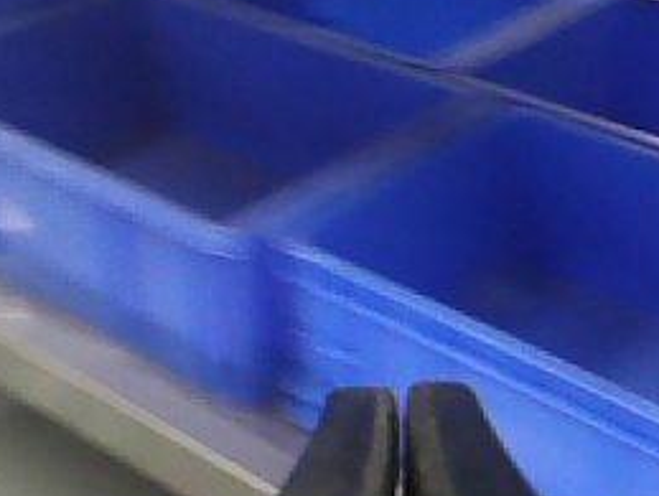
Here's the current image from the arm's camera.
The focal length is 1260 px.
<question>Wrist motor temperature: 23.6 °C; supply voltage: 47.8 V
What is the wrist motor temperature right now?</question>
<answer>The wrist motor temperature is 23.6 °C.</answer>
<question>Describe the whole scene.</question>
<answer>Several open blue bins sit side by side on a pale, greyish surface, and the parts of their insides that can be seen look empty. The tips of two dark gripper fingers show at the bottom of the photo. The picture is blurry, as if the camera was moving.</answer>
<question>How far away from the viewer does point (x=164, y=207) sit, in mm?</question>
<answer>941</answer>
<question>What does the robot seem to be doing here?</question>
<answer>It seems to be moving its gripper near some storage containers, perhaps to pick something up or put something away.</answer>
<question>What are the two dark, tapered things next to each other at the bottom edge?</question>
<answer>They are the fingers of the gripper.</answer>
